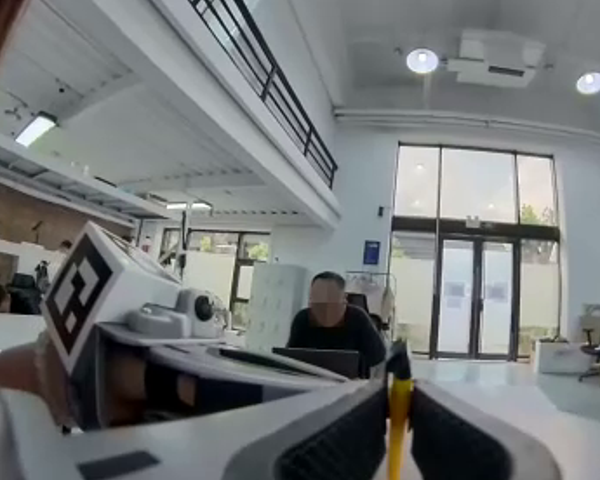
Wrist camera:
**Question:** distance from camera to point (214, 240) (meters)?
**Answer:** 6.206 meters.

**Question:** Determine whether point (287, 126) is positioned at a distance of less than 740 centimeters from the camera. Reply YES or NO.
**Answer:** YES.

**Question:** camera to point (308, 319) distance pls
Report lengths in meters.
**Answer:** 1.409 meters.

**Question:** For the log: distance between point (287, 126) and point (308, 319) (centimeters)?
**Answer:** 285.0 centimeters.

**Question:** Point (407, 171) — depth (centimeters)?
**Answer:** 472.8 centimeters.

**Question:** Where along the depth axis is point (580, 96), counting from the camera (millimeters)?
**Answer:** 2925 millimeters.

